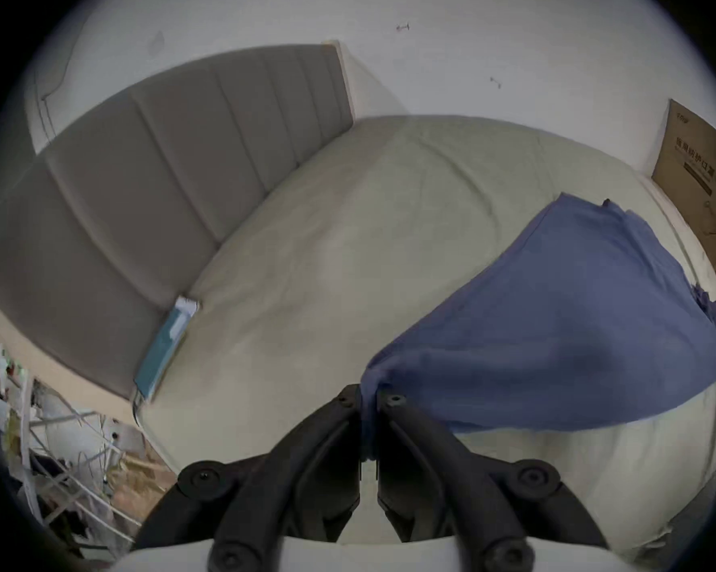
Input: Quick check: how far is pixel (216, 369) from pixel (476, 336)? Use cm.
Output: 26.8 cm
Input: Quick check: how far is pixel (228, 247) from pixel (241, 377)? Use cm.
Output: 24.9 cm
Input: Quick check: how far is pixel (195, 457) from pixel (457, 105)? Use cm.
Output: 116.0 cm
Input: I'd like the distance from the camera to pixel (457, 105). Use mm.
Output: 657 mm
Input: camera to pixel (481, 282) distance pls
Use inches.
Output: 8.5 in
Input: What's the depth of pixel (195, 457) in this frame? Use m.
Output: 0.152 m
